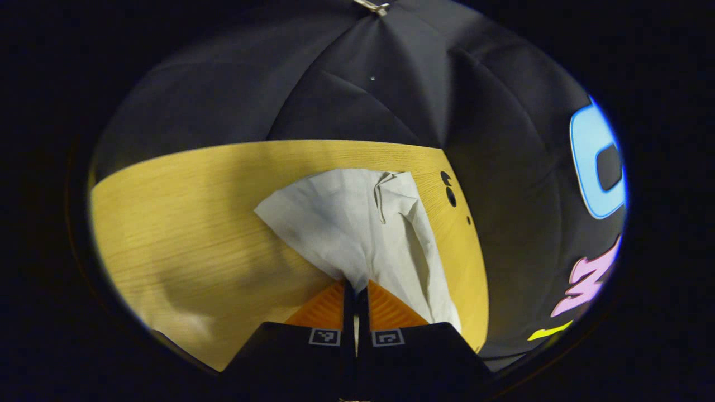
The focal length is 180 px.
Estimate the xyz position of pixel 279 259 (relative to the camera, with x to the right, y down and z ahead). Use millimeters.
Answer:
(-55, 44, 112)

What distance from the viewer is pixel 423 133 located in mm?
468

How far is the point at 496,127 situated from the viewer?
11.89 inches

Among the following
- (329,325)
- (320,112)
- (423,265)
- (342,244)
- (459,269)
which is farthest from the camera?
(320,112)

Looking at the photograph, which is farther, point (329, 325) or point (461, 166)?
point (461, 166)

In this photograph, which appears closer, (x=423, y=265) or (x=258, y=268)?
(x=258, y=268)

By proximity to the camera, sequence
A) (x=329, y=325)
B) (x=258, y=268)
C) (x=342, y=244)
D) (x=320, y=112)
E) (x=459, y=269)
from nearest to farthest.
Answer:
(x=329, y=325) < (x=258, y=268) < (x=342, y=244) < (x=459, y=269) < (x=320, y=112)

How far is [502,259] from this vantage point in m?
0.397

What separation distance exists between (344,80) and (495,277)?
817 millimetres

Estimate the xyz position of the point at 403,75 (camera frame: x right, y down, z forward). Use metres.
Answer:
(0.123, -0.382, 0.341)

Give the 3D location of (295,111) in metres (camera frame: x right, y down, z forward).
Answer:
(-0.155, -0.267, 0.378)

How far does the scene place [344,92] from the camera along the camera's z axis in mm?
382

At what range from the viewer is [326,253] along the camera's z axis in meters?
0.126

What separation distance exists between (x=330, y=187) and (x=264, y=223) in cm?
6.5

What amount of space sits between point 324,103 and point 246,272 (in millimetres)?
455

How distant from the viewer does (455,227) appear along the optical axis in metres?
0.349

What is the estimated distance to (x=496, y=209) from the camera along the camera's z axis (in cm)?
39.7

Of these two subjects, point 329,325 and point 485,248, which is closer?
point 329,325

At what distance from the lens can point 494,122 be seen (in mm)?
302

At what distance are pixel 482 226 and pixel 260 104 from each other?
71.4 centimetres

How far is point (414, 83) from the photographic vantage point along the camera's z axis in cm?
35.3

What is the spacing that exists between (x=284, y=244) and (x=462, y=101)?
530mm

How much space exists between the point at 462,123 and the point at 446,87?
12.5 centimetres
